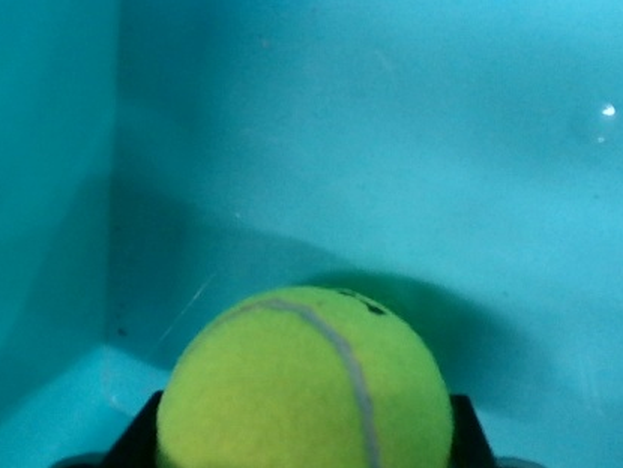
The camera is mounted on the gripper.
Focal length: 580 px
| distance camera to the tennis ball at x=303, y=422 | 11.3 cm. |
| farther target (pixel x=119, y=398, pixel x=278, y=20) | Pixel x=119, y=398. |
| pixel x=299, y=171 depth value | 14.2 cm. |
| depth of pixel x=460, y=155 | 12.6 cm. |
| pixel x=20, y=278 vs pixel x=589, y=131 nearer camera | Pixel x=589, y=131. |
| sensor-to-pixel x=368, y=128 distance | 13.1 cm. |
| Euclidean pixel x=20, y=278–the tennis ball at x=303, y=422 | 8.0 cm. |
